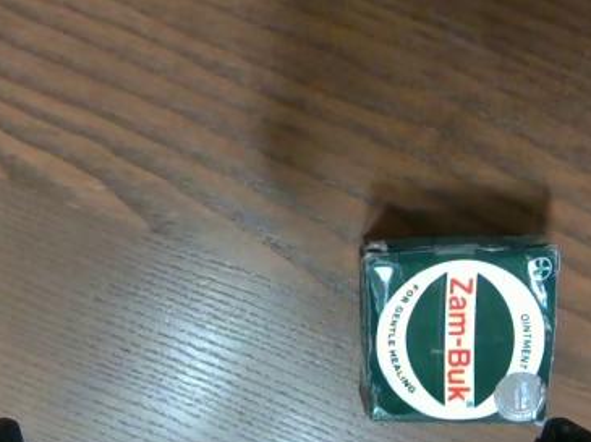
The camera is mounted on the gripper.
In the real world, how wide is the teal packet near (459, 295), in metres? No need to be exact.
0.06 metres.
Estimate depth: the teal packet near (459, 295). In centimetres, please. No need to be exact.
17 centimetres.
